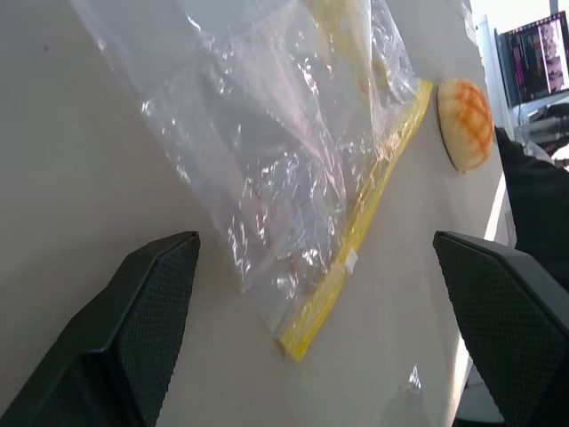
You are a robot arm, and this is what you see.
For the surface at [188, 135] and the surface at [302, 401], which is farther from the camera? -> surface at [302, 401]
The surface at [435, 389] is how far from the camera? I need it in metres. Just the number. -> 0.217
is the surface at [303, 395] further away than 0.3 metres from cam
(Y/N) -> N
